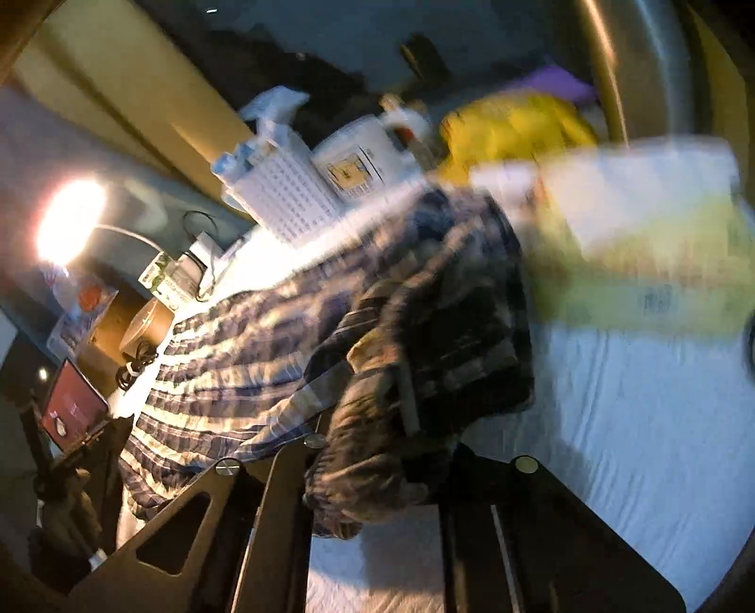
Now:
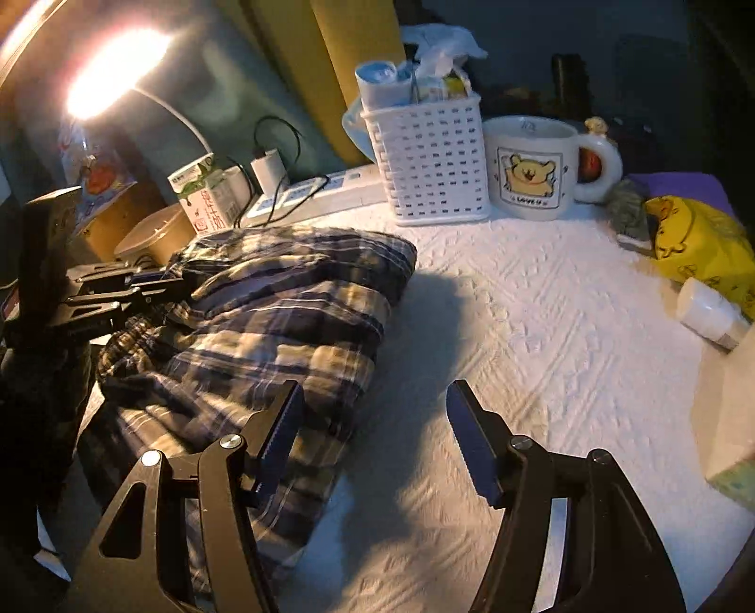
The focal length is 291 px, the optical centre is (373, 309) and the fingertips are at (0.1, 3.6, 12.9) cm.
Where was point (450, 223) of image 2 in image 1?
[315, 232]
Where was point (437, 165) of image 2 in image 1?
[284, 200]
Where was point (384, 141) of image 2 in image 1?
[248, 203]
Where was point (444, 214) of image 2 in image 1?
[308, 228]
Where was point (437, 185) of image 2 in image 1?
[292, 212]
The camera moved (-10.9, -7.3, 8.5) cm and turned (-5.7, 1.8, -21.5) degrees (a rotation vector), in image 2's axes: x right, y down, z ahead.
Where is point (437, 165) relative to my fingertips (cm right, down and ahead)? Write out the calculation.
In image 1: (284, 200)
Lens distortion: too large to triangulate
Depth by eye ≈ 21.9 cm
Right of the camera ≈ 5.3 cm
Down from the camera ≈ -12.1 cm
From the fingertips = (right, down, depth) − fingertips = (5.3, -12.1, 21.9) − (0.1, 3.6, 12.9) = (5.2, -15.7, 9.0) cm
Would closing now pinch that exact spot? no
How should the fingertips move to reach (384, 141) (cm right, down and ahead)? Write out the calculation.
In image 1: (248, 203)
Lens distortion: too large to triangulate
Depth by eye ≈ 21.1 cm
Right of the camera ≈ 0.9 cm
Down from the camera ≈ -13.8 cm
From the fingertips = (right, down, depth) − fingertips = (0.9, -13.8, 21.1) − (0.1, 3.6, 12.9) = (0.8, -17.4, 8.2) cm
Would closing now pinch that exact spot? no
